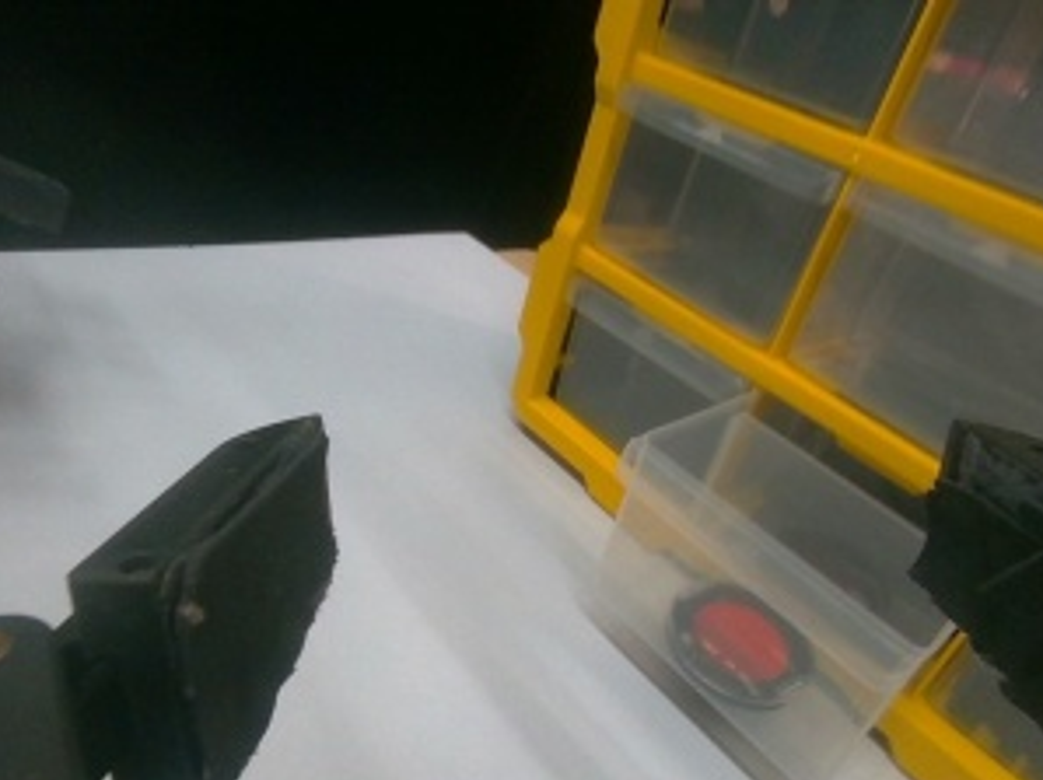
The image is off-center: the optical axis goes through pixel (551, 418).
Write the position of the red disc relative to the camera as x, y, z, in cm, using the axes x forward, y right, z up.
26.7, 6.4, -7.9
